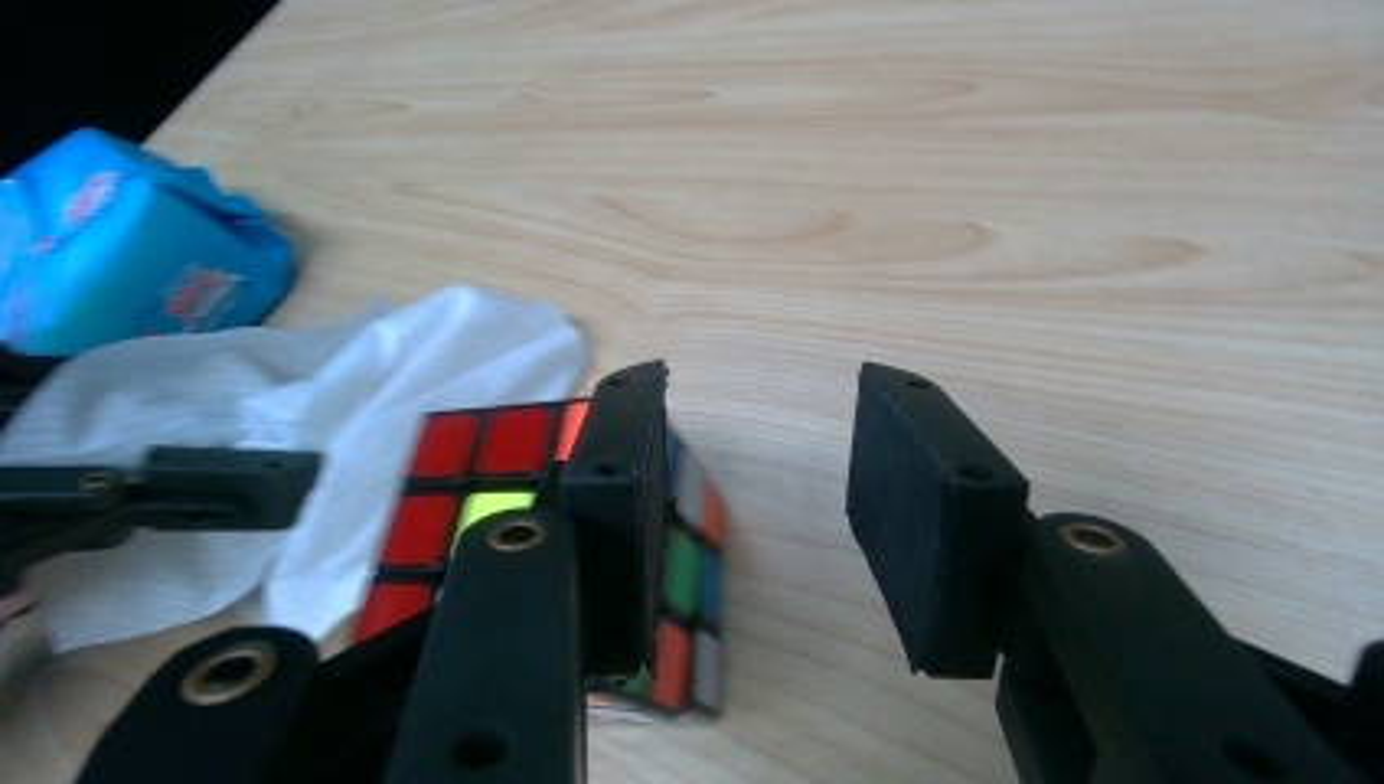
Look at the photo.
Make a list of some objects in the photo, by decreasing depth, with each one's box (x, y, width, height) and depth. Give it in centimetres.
blue plastic package: [0, 131, 294, 225], 25.3 cm
white cloth: [0, 287, 584, 366], 20.0 cm
rubik's cube: [353, 399, 372, 316], 14.4 cm

